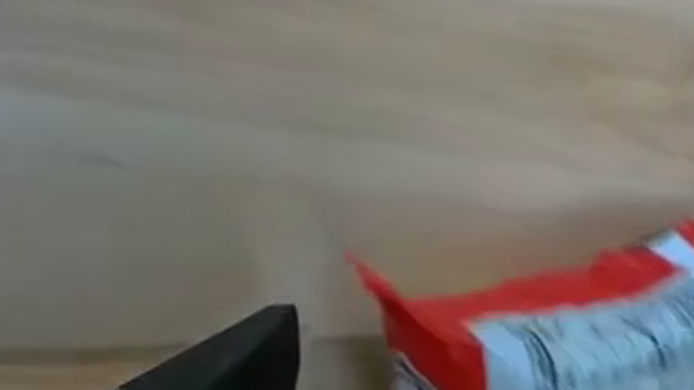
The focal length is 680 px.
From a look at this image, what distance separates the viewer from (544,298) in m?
0.113

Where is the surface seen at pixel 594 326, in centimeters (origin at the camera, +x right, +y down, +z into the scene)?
(4.0, 2.1, 10.6)

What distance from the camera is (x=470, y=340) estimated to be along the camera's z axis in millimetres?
97

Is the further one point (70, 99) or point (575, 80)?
point (575, 80)

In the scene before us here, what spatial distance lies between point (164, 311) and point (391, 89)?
0.057m

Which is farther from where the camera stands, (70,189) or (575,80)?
(575,80)

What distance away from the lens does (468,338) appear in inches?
3.85

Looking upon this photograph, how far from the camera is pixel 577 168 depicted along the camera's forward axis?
14.4 centimetres

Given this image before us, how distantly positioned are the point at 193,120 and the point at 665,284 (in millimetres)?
89

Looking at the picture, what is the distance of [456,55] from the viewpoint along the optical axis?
132mm

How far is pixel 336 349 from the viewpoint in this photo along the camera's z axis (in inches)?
5.26

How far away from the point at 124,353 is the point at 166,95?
4.5cm

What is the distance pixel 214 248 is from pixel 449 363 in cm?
4.9

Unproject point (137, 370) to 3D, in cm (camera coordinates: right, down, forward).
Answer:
(-3.6, 3.1, 12.4)

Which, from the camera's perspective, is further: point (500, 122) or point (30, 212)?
point (500, 122)

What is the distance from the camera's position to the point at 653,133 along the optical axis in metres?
0.148

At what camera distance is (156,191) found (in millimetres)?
120

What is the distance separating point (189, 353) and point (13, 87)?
0.053 m

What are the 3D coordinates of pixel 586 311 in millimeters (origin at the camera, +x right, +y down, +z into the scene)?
(40, 20, 109)

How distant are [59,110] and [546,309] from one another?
84 mm

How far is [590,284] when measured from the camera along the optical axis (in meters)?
0.120
